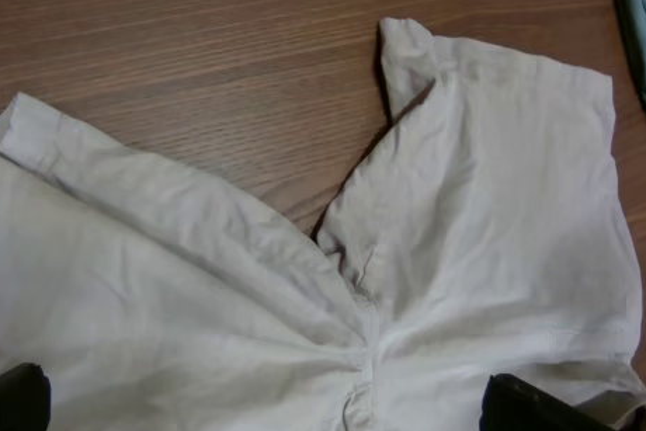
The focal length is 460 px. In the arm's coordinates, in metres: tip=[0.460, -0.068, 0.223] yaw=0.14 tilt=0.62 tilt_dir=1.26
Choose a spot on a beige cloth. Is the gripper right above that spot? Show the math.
Beige cloth: at (256, 354)
Going straight down, the gripper lands at: (167, 308)
Error right in the image ≈ 0.061 m
Error up in the image ≈ -0.032 m
Image right, in the arm's axes = (cos(yaw), sin(yaw)) = (cos(0.14), sin(0.14)) = (0.990, 0.140)
Image up, in the arm's axes = (-sin(yaw), cos(yaw)) = (-0.140, 0.990)
Move = error right × image right + error up × image up = 0.061 × (0.990, 0.140) + (-0.032) × (-0.140, 0.990) = (0.065, -0.023) m
Goal = tip + move = (0.460, -0.068) + (0.065, -0.023) = (0.525, -0.091) m
Distance to move = √(0.065² + (-0.023)²) = 0.069 m
Lined up (within 0.02 m)? 0.069 ≥ 0.02, so no
